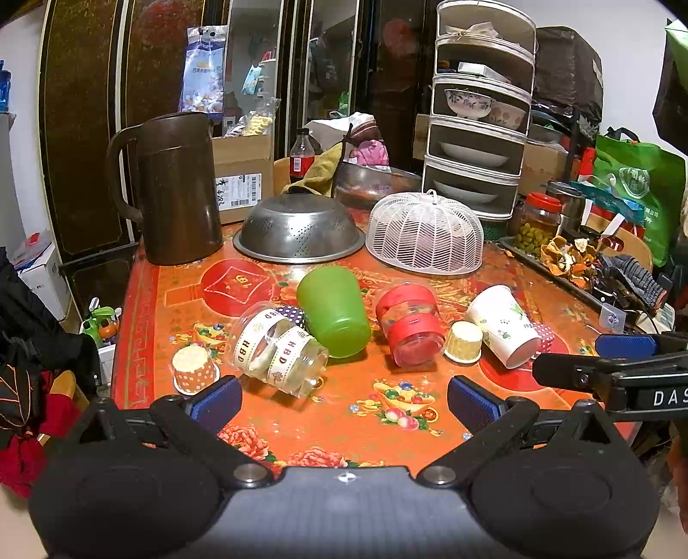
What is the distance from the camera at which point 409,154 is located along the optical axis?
1461 millimetres

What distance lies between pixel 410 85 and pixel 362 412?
1.51 meters

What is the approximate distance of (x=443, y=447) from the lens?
0.824ft

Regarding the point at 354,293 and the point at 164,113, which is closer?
the point at 354,293

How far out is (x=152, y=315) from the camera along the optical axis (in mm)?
378

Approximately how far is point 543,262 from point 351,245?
0.39 meters

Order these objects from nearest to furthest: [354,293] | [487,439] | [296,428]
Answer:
[487,439] → [296,428] → [354,293]

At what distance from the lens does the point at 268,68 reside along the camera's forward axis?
0.92m

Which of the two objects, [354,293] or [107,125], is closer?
[354,293]

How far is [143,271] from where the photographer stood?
0.48m

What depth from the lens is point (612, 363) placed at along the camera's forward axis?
0.339 feet

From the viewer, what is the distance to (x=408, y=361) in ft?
1.05

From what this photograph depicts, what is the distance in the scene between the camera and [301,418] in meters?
0.27

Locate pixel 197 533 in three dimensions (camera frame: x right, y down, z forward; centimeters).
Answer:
(-2.5, 3.8, 3.9)

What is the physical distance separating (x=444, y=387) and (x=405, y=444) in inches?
3.32

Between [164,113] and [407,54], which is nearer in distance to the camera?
[164,113]

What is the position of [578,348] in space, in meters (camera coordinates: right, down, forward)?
(0.339, 0.063, 0.370)

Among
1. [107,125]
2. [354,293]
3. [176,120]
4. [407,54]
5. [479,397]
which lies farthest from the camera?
[407,54]

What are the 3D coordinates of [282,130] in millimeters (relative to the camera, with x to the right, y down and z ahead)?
(-234, -665, 1081)

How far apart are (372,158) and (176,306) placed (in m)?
0.57

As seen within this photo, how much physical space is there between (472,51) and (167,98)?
922mm

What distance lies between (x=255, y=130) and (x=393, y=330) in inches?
22.71

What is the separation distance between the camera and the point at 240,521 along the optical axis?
4.5cm
